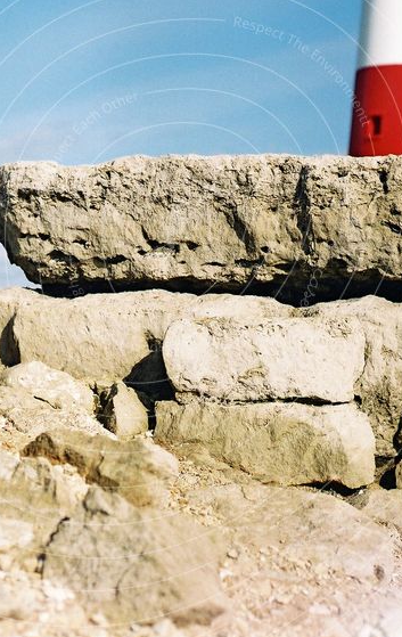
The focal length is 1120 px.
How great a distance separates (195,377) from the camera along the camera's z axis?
8.82 metres

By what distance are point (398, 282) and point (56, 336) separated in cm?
292

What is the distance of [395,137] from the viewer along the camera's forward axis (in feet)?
50.5

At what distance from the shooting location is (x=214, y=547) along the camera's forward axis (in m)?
7.18

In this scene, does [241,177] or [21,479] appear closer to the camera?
[21,479]

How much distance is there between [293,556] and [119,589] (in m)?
1.46

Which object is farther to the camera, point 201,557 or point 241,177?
point 241,177

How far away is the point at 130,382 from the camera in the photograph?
945cm

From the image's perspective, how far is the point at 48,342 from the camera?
9502mm

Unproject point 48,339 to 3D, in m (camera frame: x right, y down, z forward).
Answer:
(-1.29, 0.17, 9.49)

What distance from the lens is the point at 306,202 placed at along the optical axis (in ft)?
30.7

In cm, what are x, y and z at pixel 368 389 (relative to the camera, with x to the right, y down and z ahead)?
(134, 57, 911)

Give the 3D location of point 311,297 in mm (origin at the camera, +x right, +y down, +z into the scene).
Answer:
(962, -179, 9826)

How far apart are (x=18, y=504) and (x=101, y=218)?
10.7 ft

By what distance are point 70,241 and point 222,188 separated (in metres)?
1.47

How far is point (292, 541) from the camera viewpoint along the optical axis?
7623mm

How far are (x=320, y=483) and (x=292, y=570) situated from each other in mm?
1341

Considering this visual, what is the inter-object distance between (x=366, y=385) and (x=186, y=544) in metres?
2.76

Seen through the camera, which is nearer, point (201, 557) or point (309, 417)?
point (201, 557)

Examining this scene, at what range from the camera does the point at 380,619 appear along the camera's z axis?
7.00 meters

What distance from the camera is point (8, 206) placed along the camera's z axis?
9.99 meters
